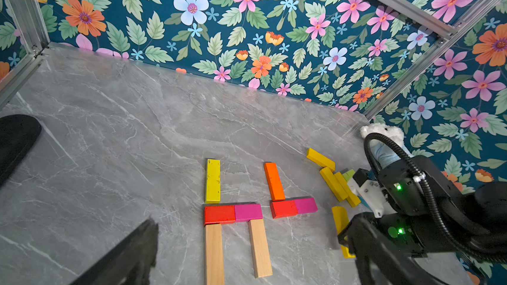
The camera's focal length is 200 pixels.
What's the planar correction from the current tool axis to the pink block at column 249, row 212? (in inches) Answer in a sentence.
It's 0.8 inches to the left and 10.3 inches down in the gripper's frame.
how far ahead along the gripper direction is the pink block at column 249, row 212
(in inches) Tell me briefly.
Still 8.7 inches.
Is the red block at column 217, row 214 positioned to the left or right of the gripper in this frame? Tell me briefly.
Easy: left.
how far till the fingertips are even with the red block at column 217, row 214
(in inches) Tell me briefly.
7.9 inches.
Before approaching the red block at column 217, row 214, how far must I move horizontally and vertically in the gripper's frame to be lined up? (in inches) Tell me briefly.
Go 3.1 inches to the left and 9.6 inches down.
